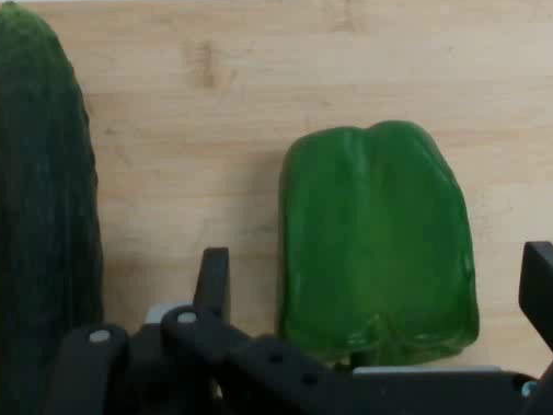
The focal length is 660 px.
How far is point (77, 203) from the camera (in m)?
0.234
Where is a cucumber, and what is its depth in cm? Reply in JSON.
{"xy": [42, 249], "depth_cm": 22.3}
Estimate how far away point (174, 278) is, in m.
0.255
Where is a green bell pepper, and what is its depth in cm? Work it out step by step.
Position in the image: (378, 261)
Endpoints: (280, 243), (471, 243)
Apparent span = 471 - 280 = 191 px
Actual span: about 5.8 cm
Distance from the camera = focal length * actual span / apparent span = 660 * 5.8 / 191 = 20.0 cm
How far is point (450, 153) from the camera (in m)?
0.276
